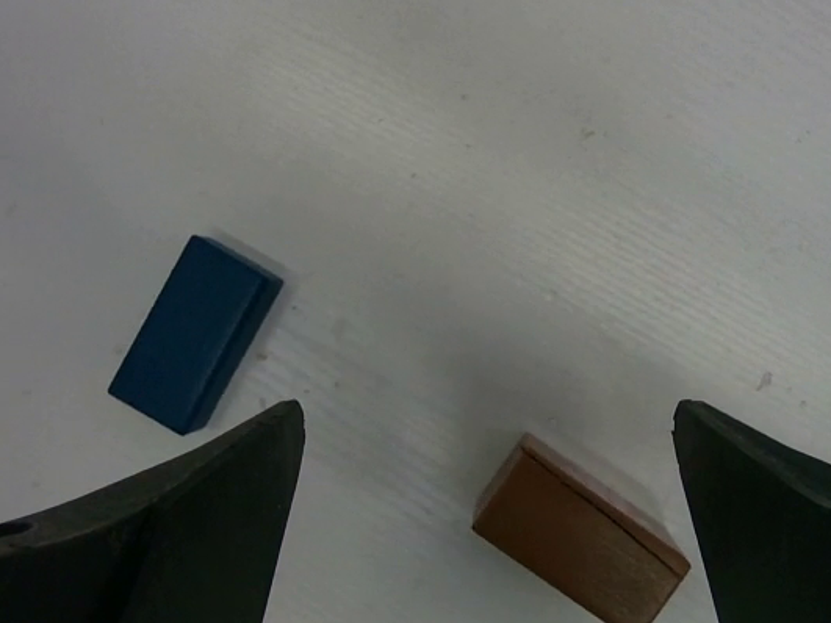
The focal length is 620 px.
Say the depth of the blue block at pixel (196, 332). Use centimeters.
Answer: 19.5 centimeters.
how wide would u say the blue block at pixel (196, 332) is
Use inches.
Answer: 1.2 inches.
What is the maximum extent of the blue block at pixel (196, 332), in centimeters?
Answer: 5.9 centimeters.
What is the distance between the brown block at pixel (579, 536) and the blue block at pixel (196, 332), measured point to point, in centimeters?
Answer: 13.4 centimeters.
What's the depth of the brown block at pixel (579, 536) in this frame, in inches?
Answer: 7.0 inches.
